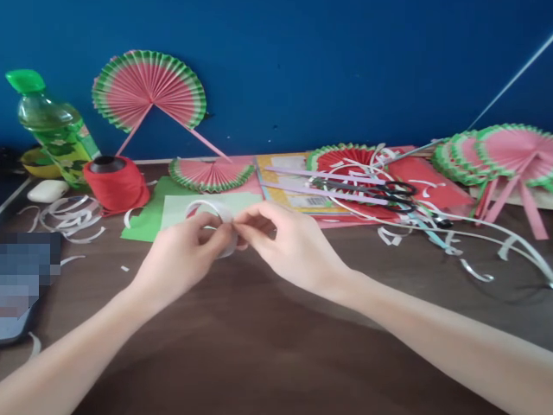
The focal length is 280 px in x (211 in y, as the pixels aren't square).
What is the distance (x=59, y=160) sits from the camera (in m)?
0.315

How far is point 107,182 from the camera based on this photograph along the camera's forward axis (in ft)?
0.997

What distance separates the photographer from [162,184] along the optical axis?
0.408 meters

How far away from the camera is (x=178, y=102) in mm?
355

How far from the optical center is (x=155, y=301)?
200 millimetres

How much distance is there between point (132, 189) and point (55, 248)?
0.431 ft

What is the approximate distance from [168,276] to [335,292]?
0.130 m

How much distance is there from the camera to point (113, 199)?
1.083ft

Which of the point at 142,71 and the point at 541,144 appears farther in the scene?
the point at 541,144

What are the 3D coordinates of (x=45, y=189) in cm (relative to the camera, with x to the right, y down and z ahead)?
(-33.4, -3.4, 34.8)

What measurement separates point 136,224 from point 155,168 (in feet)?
0.467

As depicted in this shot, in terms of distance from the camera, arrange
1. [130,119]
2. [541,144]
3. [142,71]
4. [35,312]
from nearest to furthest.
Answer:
[35,312], [142,71], [130,119], [541,144]

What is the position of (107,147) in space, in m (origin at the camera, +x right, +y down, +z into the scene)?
(-0.528, -0.249, 0.779)

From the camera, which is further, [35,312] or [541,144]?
[541,144]

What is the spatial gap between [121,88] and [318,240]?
1.128 feet

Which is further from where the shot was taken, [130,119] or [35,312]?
[130,119]

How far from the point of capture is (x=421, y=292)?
33.5 centimetres

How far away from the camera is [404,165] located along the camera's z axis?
48.5 cm

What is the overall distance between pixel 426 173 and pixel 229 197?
1.029 feet

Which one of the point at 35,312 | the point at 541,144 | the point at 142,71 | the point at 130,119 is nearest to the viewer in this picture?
the point at 35,312

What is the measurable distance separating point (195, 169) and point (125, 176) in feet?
0.421

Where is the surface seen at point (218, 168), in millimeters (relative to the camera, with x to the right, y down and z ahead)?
(-94, -84, 432)

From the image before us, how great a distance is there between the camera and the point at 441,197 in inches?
17.17
